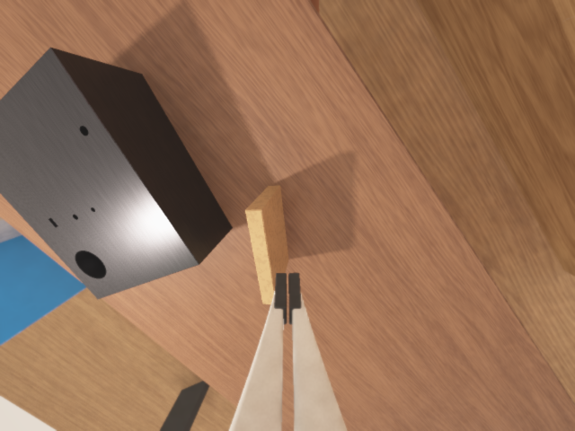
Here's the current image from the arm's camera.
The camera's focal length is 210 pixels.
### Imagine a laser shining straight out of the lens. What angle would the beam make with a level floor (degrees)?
65

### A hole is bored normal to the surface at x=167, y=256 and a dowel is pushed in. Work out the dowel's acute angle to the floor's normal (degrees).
0

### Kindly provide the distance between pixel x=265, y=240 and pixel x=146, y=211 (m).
0.104

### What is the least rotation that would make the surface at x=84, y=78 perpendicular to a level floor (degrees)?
0

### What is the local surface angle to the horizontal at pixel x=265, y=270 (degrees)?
1

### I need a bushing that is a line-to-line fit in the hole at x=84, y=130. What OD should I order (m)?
0.007

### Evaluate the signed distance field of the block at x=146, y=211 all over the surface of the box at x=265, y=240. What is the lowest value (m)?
0.053

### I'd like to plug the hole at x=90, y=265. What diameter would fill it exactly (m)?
0.035

